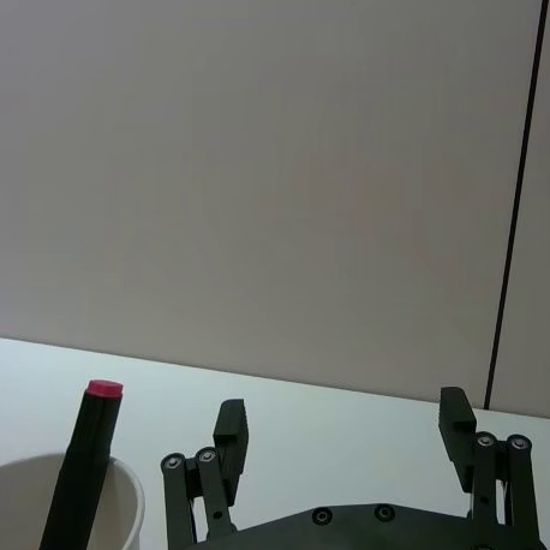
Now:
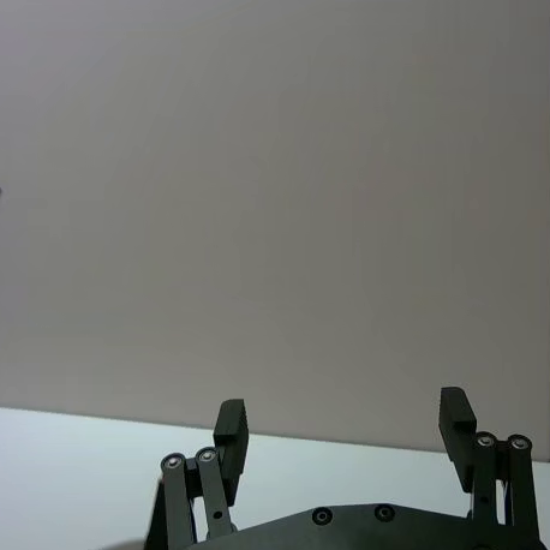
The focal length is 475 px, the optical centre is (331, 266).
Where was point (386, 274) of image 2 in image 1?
[344, 211]
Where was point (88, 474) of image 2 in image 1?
[10, 399]
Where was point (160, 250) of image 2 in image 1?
[103, 165]
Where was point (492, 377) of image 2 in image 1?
[440, 324]
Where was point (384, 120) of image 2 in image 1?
[360, 44]
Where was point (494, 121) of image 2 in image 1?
[473, 59]
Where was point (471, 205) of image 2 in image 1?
[439, 146]
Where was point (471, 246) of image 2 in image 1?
[434, 189]
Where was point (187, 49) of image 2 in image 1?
out of view
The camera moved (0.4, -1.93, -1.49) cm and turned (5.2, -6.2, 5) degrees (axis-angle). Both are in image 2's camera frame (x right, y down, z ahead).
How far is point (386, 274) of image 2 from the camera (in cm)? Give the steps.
In image 1: (344, 211)
Lens distortion: small
Without the rotation = (344, 211) rotated by (-5.2, 6.2, -5) degrees = (393, 251)
Disparity in y = 251 - 274 = -23 px
Pixels from centre = 251 - 266 = -15 px
Depth = (focal length × move down - pixels from centre × move ahead) / disparity = (475 × (-1.93) - (-15) × (-1.49)) / (-23) = (-916.75 - 22.35) / (-23) = -939.1 / (-23) = 40.8 cm
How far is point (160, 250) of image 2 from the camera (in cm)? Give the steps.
In image 1: (103, 165)
Lens distortion: small
Without the rotation = (103, 165) rotated by (-5.2, 6.2, -5) degrees = (160, 230)
Disparity in y = 230 - 250 = -20 px
Pixels from centre = 230 - 266 = -36 px
Depth = (focal length × move down - pixels from centre × move ahead) / disparity = (475 × (-1.93) - (-36) × (-1.49)) / (-20) = (-916.75 - 53.64) / (-20) = -970.39 / (-20) = 48.5 cm
